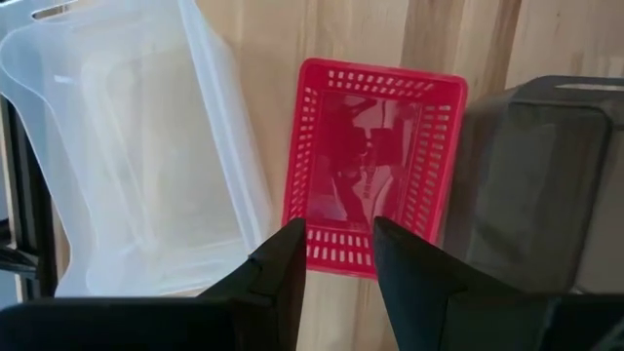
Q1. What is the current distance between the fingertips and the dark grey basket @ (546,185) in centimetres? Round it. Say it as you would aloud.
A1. twenty-five centimetres

